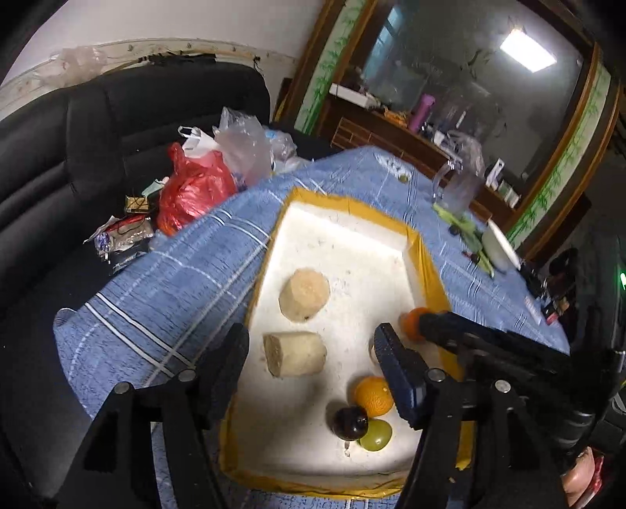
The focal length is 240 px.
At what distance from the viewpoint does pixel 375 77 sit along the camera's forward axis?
108.3 cm

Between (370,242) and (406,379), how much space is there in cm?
25.4

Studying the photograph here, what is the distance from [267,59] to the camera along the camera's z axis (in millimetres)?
1061

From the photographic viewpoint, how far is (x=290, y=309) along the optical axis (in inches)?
7.51

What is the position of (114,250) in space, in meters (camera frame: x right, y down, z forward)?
(-0.536, -0.035, 0.489)

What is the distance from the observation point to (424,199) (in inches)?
21.74

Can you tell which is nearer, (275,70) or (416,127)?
(416,127)

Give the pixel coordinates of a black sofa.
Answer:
[78, 129]

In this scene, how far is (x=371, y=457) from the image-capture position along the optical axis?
0.136 meters

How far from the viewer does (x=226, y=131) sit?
0.576 meters

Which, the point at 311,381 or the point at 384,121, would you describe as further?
the point at 384,121

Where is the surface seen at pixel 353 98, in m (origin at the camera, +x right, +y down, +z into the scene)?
(0.210, -0.842, 1.006)

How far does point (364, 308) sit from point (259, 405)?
0.144 m

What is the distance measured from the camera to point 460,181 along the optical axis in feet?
1.562

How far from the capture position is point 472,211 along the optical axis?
3.464 feet

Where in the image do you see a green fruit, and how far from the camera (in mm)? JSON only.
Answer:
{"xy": [376, 434], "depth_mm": 134}

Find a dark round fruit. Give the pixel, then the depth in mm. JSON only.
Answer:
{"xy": [350, 423], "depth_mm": 133}

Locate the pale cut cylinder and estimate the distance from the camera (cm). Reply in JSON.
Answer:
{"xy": [295, 354], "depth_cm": 14.8}

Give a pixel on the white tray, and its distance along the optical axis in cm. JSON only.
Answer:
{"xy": [352, 219], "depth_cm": 30.5}

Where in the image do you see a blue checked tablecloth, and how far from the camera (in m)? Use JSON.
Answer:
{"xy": [187, 282], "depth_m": 0.176}

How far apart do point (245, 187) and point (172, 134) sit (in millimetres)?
388

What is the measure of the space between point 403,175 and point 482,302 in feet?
1.263

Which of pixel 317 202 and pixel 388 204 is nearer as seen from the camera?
pixel 317 202
